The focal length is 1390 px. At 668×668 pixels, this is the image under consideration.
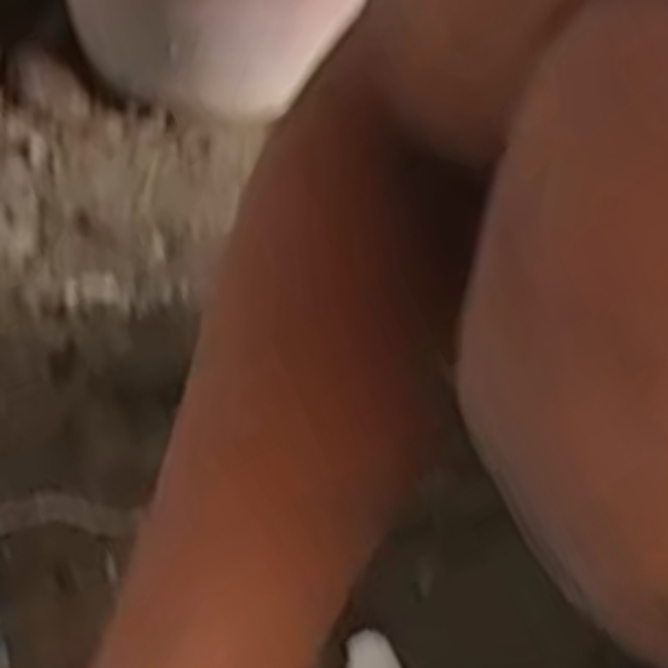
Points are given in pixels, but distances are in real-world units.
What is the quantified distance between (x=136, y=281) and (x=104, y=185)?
0.096 meters

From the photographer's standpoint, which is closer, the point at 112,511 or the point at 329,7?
the point at 112,511

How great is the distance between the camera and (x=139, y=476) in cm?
59.9

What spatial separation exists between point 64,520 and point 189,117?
0.960 feet

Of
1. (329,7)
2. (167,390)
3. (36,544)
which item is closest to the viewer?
(36,544)

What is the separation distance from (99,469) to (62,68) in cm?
30.8

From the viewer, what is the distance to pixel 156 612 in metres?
0.366

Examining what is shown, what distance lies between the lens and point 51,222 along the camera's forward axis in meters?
0.743

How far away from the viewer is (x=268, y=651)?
38.2cm

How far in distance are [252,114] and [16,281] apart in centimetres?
18.8

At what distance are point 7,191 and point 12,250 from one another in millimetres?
51

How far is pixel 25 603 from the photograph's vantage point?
56.2 centimetres

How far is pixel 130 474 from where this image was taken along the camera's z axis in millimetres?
599

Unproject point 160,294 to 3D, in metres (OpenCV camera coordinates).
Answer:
(-0.087, -0.020, 0.701)

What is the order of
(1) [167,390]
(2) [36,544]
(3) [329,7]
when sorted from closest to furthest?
(2) [36,544] → (1) [167,390] → (3) [329,7]

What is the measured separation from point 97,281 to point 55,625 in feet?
0.685

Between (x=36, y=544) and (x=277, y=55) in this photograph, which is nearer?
(x=36, y=544)

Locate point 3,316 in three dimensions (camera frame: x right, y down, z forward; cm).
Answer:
(-15.9, -0.8, 67.1)

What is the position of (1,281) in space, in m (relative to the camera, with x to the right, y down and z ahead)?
(-0.164, -0.026, 0.686)

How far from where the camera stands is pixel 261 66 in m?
0.784

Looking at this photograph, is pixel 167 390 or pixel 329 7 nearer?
pixel 167 390

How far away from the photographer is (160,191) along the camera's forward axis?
0.750m

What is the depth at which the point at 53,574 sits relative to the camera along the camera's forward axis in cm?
56.8
